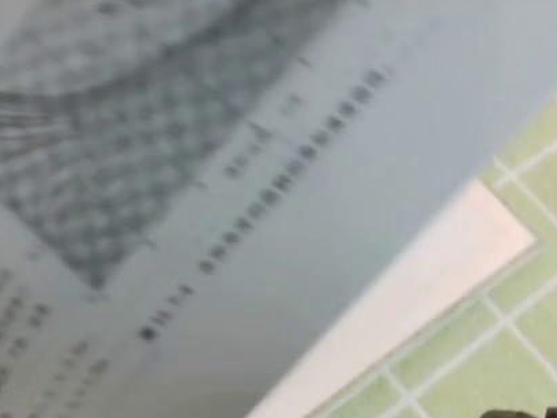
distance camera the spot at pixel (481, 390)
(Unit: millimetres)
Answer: 266 mm
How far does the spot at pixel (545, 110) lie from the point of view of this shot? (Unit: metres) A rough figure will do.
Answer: 0.34 m
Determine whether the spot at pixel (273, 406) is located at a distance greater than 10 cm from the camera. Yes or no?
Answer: yes
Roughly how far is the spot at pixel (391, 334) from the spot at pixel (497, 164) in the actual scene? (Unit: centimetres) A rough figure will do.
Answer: 9 cm
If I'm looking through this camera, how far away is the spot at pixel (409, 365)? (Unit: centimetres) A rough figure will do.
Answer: 26 cm
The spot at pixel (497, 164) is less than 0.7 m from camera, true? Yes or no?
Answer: yes
